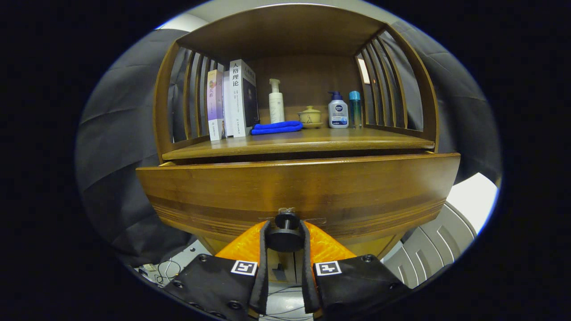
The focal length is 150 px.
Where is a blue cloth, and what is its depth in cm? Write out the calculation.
Location: (286, 126)
Endpoints: (251, 129), (302, 125)
Size in pixels = √((302 - 251)² + (129 - 125)²) = 51 px
Actual size ≈ 13.2 cm
Depth = focal length × actual size / size in pixels = 150 × 13.2 / 51 = 38.8 cm
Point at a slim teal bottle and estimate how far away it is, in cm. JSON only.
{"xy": [355, 124], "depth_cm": 41.5}
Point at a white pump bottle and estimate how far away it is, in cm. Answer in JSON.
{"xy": [276, 96], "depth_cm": 38.9}
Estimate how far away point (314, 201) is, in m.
0.14
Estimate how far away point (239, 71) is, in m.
0.29
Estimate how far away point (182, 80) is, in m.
0.53
